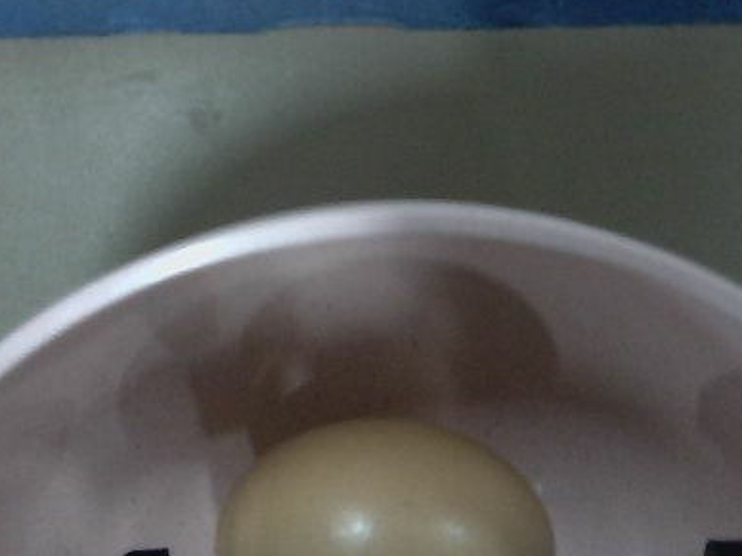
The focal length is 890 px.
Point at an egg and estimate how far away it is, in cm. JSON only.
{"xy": [385, 547], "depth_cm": 14.1}
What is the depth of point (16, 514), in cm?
14.1
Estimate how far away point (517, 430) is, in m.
0.17
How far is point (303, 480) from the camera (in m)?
0.15
